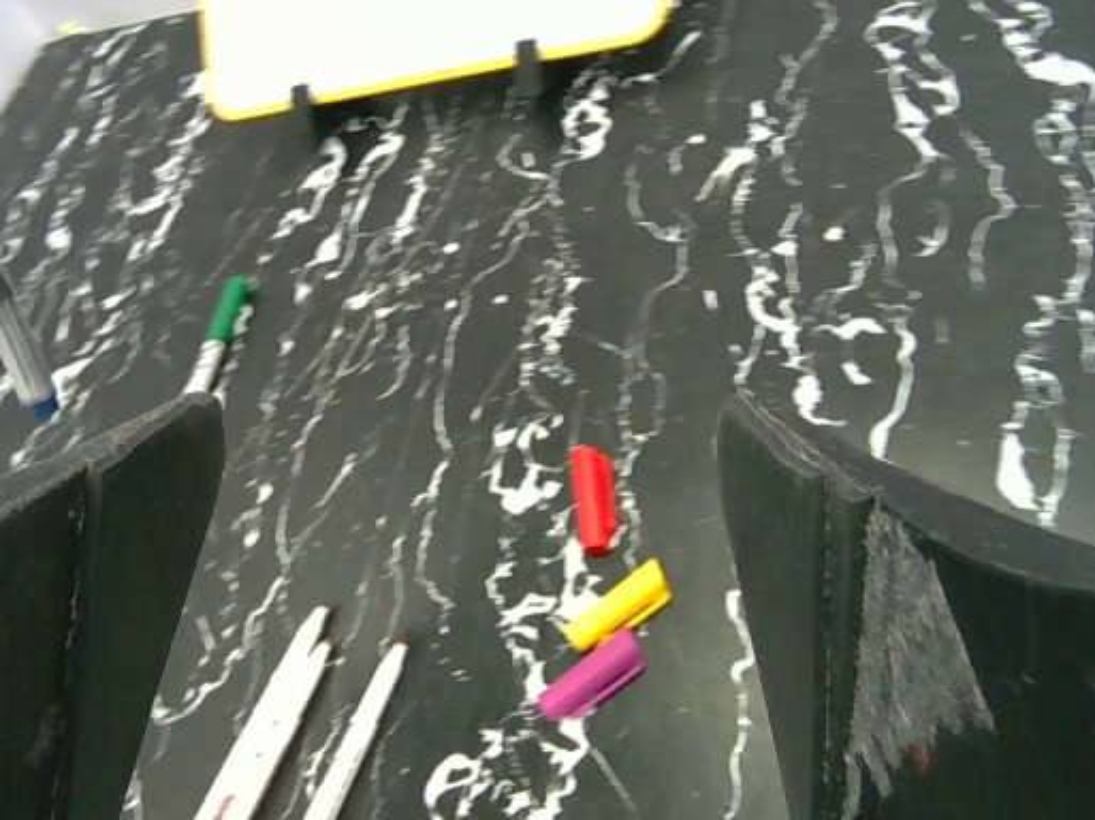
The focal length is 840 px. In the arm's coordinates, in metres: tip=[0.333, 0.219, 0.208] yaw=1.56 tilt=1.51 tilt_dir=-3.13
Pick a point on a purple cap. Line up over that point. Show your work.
Purple cap: at (590, 673)
Where the gripper would land: (699, 655)
Error right in the picture ≈ -0.037 m
Error up in the picture ≈ -0.003 m
Picture right, in the arm's axes = (cos(yaw), sin(yaw)) = (cos(1.56), sin(1.56)) = (0.011, 1.000)
Picture up, in the arm's axes = (-sin(yaw), cos(yaw)) = (-1.000, 0.011)
Move = error right × picture right + error up × picture up = -0.037 × (0.011, 1.000) + (-0.003) × (-1.000, 0.011) = (0.003, -0.037) m
Goal = tip + move = (0.333, 0.219) + (0.003, -0.037) = (0.336, 0.182) m
Length of the move = √(0.003² + (-0.037)²) = 0.037 m
Lined up before the move (within 0.02 m)? 0.037 ≥ 0.02, so no
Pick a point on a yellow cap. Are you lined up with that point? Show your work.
Yellow cap: at (617, 605)
Where the gripper would land: (699, 655)
Error right in the picture ≈ -0.025 m
Error up in the picture ≈ 0.019 m
Picture right, in the arm's axes = (cos(yaw), sin(yaw)) = (cos(1.56), sin(1.56)) = (0.011, 1.000)
Picture up, in the arm's axes = (-sin(yaw), cos(yaw)) = (-1.000, 0.011)
Move = error right × picture right + error up × picture up = -0.025 × (0.011, 1.000) + 0.019 × (-1.000, 0.011) = (-0.019, -0.025) m
Goal = tip + move = (0.333, 0.219) + (-0.019, -0.025) = (0.314, 0.194) m
Length of the move = √((-0.019)² + (-0.025)²) = 0.031 m
Lined up (within 0.02 m)? 0.031 ≥ 0.02, so no
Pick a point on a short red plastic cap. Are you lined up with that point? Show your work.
Short red plastic cap: at (592, 498)
Where the gripper would land: (699, 655)
Error right in the picture ≈ -0.031 m
Error up in the picture ≈ 0.060 m
Picture right, in the arm's axes = (cos(yaw), sin(yaw)) = (cos(1.56), sin(1.56)) = (0.011, 1.000)
Picture up, in the arm's axes = (-sin(yaw), cos(yaw)) = (-1.000, 0.011)
Move = error right × picture right + error up × picture up = -0.031 × (0.011, 1.000) + 0.060 × (-1.000, 0.011) = (-0.060, -0.030) m
Goal = tip + move = (0.333, 0.219) + (-0.060, -0.030) = (0.273, 0.189) m
Length of the move = √((-0.060)² + (-0.030)²) = 0.067 m
Lined up (within 0.02 m)? 0.067 ≥ 0.02, so no
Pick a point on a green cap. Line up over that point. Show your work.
Green cap: at (218, 329)
Where the gripper would land: (699, 655)
Error right in the picture ≈ -0.234 m
Error up in the picture ≈ 0.193 m
Picture right, in the arm's axes = (cos(yaw), sin(yaw)) = (cos(1.56), sin(1.56)) = (0.011, 1.000)
Picture up, in the arm's axes = (-sin(yaw), cos(yaw)) = (-1.000, 0.011)
Move = error right × picture right + error up × picture up = -0.234 × (0.011, 1.000) + 0.193 × (-1.000, 0.011) = (-0.196, -0.232) m
Goal = tip + move = (0.333, 0.219) + (-0.196, -0.232) = (0.137, -0.013) m
Length of the move = √((-0.196)² + (-0.232)²) = 0.304 m
Lined up before the move (within 0.02 m)? 0.304 ≥ 0.02, so no
